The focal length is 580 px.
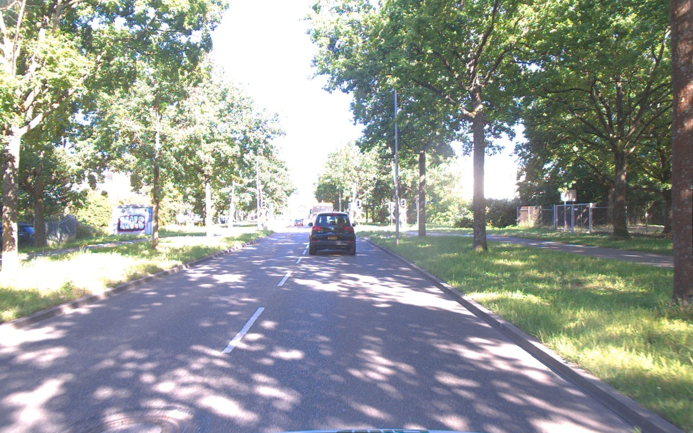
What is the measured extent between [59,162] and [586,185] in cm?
3730

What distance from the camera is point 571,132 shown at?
89.4 ft

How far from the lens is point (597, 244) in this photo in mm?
22795

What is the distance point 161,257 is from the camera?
66.1ft

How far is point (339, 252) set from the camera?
24266 millimetres

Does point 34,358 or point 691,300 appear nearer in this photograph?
point 34,358

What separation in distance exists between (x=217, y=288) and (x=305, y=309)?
388 centimetres

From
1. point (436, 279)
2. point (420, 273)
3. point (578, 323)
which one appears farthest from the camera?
point (420, 273)

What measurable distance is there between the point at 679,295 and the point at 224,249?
21312 mm

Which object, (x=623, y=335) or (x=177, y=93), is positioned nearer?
(x=623, y=335)

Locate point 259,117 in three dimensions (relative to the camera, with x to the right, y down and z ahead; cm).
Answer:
(-550, -542, 3455)

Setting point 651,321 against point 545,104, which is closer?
point 651,321

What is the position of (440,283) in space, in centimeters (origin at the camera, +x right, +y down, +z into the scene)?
(197, 149, 1294)

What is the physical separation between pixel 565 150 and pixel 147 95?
2273 centimetres

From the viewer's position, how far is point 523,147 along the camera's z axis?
31.1 m

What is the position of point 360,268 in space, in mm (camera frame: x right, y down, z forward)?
(249, 1543, 17037)

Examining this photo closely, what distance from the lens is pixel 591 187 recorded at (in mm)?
45478

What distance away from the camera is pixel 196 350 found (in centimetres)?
659

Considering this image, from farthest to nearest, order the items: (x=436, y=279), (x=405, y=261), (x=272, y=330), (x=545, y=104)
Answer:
(x=545, y=104)
(x=405, y=261)
(x=436, y=279)
(x=272, y=330)

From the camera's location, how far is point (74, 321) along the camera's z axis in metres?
9.11

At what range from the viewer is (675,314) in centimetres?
781

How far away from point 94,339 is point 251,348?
238 centimetres

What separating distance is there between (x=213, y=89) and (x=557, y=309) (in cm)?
2879
